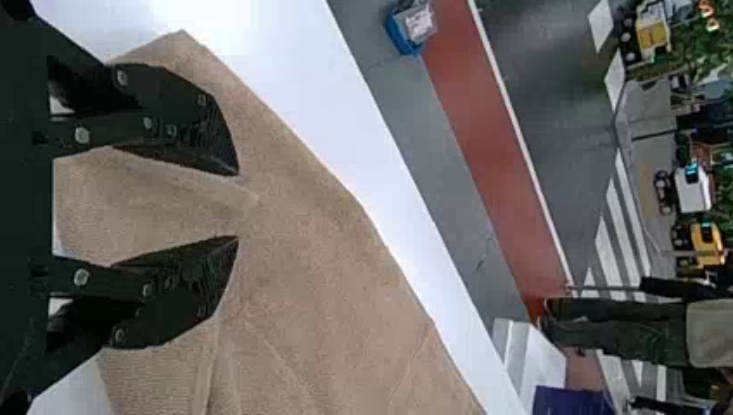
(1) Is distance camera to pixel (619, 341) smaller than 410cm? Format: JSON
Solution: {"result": true}
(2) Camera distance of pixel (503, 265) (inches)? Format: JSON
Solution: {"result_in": 93.9}
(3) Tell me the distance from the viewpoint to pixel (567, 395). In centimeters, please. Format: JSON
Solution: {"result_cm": 191.0}
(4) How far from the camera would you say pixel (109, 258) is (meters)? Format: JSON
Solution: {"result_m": 0.240}
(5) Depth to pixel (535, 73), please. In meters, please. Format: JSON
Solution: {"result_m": 3.301}
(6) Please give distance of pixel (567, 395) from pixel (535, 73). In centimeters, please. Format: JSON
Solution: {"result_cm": 260.2}
